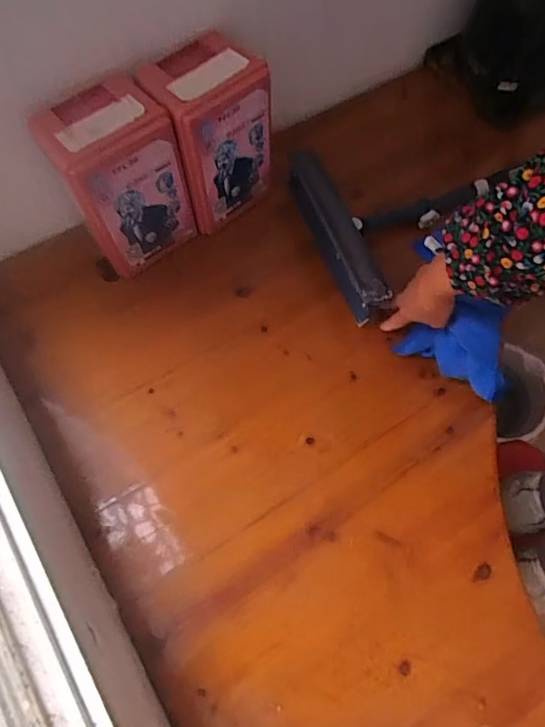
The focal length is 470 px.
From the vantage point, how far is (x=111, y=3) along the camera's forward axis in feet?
2.278

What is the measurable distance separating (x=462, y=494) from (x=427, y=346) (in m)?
0.196

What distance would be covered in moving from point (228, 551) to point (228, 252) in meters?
0.424

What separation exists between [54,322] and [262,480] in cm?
38.0

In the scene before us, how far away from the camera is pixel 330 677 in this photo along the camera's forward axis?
51.7 cm

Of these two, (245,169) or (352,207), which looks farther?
(352,207)

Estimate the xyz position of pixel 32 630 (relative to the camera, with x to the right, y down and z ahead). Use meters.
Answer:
(-0.219, 0.243, 0.428)

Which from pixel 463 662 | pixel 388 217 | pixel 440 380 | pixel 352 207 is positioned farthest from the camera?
pixel 352 207

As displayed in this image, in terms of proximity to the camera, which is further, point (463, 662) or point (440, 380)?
point (440, 380)

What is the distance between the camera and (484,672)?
0.521 metres

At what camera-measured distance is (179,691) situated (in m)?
0.505

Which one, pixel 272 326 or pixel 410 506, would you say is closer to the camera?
pixel 410 506

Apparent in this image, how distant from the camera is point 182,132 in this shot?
553 mm

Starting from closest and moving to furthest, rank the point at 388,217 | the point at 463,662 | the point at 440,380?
the point at 463,662 → the point at 440,380 → the point at 388,217

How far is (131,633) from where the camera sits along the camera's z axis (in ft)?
1.744

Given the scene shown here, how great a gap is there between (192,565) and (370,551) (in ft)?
0.701

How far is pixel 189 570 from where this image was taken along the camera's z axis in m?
0.553

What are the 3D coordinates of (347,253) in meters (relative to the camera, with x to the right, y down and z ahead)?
(0.102, -0.151, 0.643)

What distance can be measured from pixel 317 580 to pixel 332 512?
8.0cm

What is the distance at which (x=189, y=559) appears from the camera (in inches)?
21.92

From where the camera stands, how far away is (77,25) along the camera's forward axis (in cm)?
75.8

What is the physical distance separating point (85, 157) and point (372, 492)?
0.511m

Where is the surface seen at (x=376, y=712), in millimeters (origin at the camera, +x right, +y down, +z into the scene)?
(113, 376, 506)
